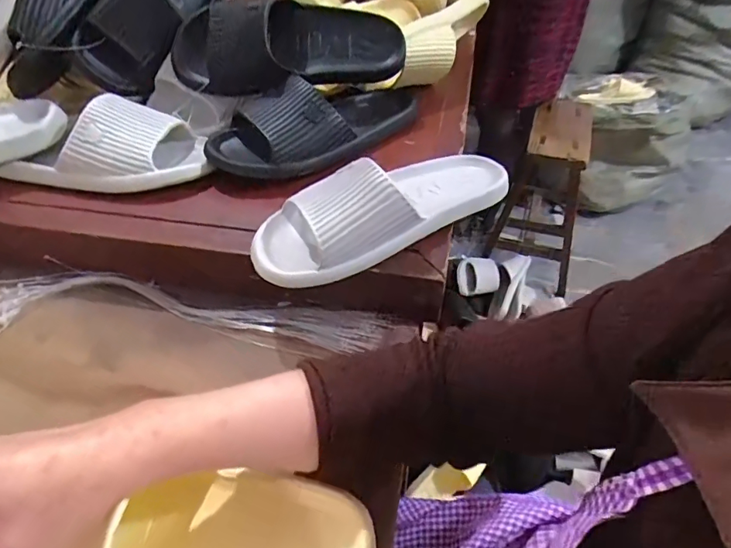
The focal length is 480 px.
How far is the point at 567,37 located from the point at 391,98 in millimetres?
1205

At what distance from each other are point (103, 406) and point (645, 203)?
2005mm

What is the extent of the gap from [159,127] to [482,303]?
110.8 centimetres

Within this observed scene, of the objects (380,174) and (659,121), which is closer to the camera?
(380,174)

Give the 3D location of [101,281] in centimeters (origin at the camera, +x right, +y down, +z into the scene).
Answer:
(-28.3, 0.8, 51.6)

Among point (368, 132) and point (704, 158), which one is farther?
point (704, 158)

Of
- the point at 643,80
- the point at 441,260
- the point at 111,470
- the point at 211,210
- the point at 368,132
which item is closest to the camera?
the point at 111,470

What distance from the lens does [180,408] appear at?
0.29 meters

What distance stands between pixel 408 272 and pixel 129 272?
0.30 metres

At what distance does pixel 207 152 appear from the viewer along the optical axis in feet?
1.73

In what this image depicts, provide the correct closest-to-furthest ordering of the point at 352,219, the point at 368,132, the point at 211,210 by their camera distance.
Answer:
the point at 352,219, the point at 211,210, the point at 368,132

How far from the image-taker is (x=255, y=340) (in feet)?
1.51

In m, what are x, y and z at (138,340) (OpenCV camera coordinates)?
(-0.219, 0.064, 0.465)

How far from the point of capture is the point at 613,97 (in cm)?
191.6

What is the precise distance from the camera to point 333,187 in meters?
0.44

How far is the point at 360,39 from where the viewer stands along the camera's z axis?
1.884ft

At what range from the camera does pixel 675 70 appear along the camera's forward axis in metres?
2.00

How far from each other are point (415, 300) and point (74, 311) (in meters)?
0.35

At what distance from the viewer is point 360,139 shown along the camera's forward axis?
1.844ft

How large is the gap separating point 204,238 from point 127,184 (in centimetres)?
12.3

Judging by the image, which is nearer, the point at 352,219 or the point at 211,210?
the point at 352,219

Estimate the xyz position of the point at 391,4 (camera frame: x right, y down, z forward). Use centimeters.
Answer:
(3.9, -40.9, 72.9)

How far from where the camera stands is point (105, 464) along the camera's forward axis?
0.25 metres
